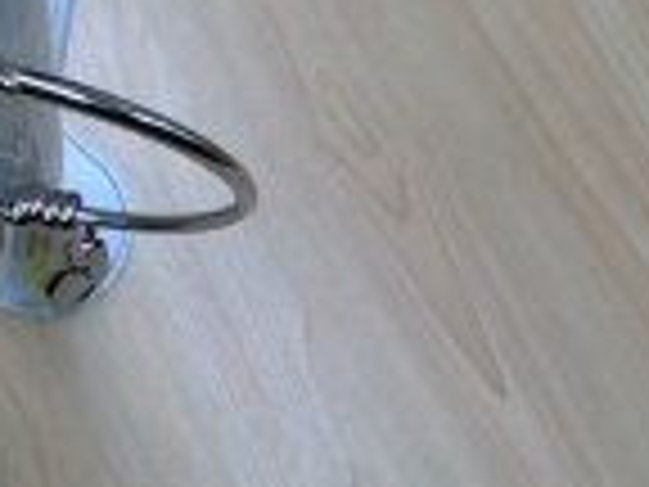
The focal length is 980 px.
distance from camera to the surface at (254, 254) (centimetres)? 33.4 cm
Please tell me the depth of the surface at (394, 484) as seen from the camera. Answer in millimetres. 332 mm
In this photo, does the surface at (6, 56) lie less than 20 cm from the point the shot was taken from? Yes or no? yes
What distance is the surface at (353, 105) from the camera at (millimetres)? 351 mm
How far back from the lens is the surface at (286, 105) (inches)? 13.6 in
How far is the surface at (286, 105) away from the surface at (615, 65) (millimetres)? 129 mm
